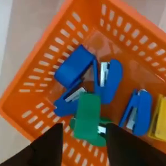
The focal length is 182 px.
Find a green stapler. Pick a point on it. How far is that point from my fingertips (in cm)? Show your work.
Where the fingertips would meet: pixel (83, 131), depth ~ 11.0 cm
Green stapler: pixel (86, 118), depth ~ 14.3 cm
Ahead = object depth - fingertip depth = 14.3 - 11.0 = 3.3 cm
Right of the fingertips ~ 0.6 cm
Down from the fingertips ~ -0.4 cm
Distance = sqrt(ahead**2 + right**2 + down**2) = sqrt(3.3**2 + 0.6**2 + (-0.4)**2) = 3.4 cm
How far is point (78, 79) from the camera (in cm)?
16.4
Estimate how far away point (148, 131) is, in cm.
15.8
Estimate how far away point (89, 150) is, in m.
0.17
